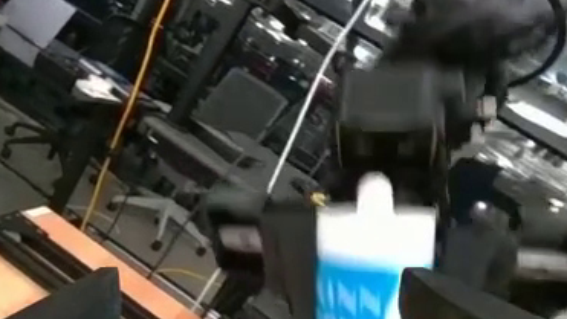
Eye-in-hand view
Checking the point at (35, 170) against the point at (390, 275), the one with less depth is the point at (390, 275).
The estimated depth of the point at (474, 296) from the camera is 0.1 m.
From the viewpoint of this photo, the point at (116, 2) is 3.5 m away.
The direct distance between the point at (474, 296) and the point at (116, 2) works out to 3.8 m.
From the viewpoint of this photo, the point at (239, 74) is 3.0 m away.
